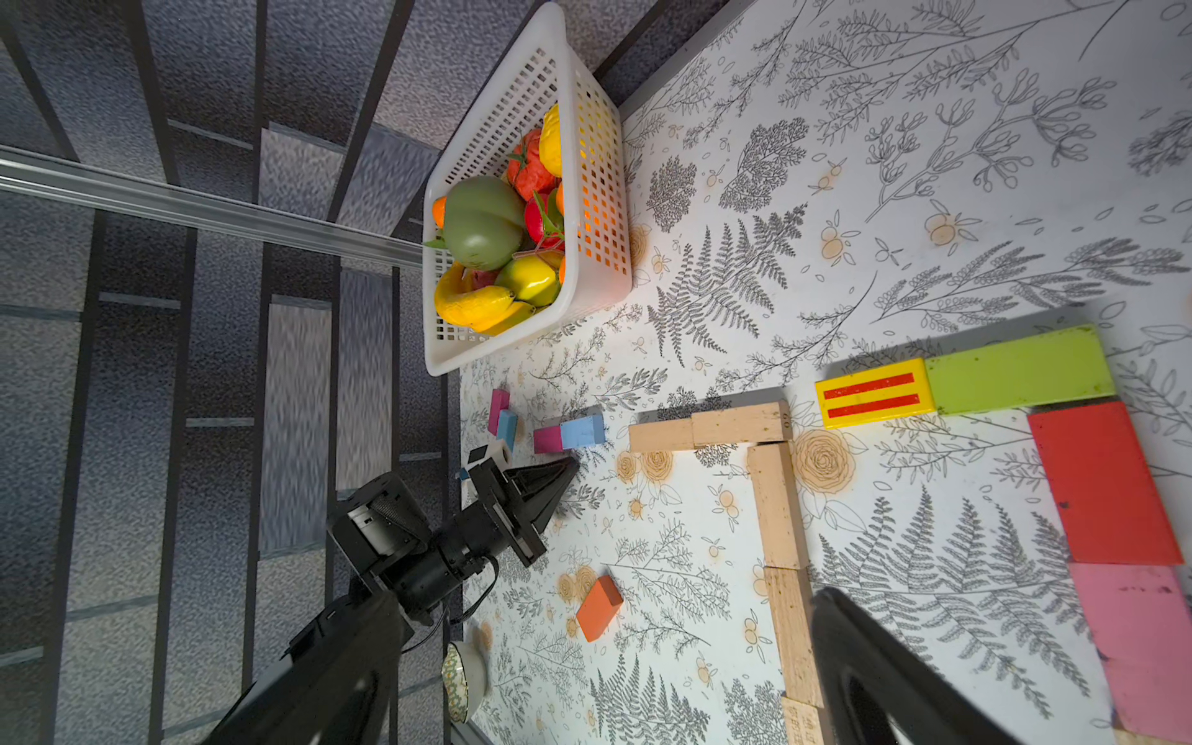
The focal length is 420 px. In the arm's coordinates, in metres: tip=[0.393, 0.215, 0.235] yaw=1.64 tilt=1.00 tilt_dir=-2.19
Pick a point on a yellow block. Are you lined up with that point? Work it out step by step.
Yellow block: pixel (879, 394)
Going straight down, the gripper lands at: (909, 501)
Offset right in the image ≈ -0.007 m
Offset up in the image ≈ 0.058 m
Image right, in the arm's axes = (cos(yaw), sin(yaw)) = (cos(1.64), sin(1.64)) = (-0.069, 0.998)
Image up, in the arm's axes = (-sin(yaw), cos(yaw)) = (-0.998, -0.069)
Move = offset right × image right + offset up × image up = -0.007 × (-0.069, 0.998) + 0.058 × (-0.998, -0.069) = (-0.057, -0.011) m
Target = tip + move = (0.393, 0.215) + (-0.057, -0.011) = (0.336, 0.204) m
Distance to move = √((-0.057)² + (-0.011)²) = 0.058 m
Lined up (within 0.02 m)? 0.058 ≥ 0.02, so no
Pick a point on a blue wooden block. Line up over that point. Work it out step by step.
Blue wooden block: pixel (581, 430)
Going straight down, the gripper lands at: (909, 501)
Offset right in the image ≈ -0.289 m
Offset up in the image ≈ 0.033 m
Image right, in the arm's axes = (cos(yaw), sin(yaw)) = (cos(1.64), sin(1.64)) = (-0.069, 0.998)
Image up, in the arm's axes = (-sin(yaw), cos(yaw)) = (-0.998, -0.069)
Move = offset right × image right + offset up × image up = -0.289 × (-0.069, 0.998) + 0.033 × (-0.998, -0.069) = (-0.013, -0.291) m
Target = tip + move = (0.393, 0.215) + (-0.013, -0.291) = (0.380, -0.076) m
Distance to move = √((-0.013)² + (-0.291)²) = 0.291 m
Already lined up (within 0.02 m)? 0.291 ≥ 0.02, so no
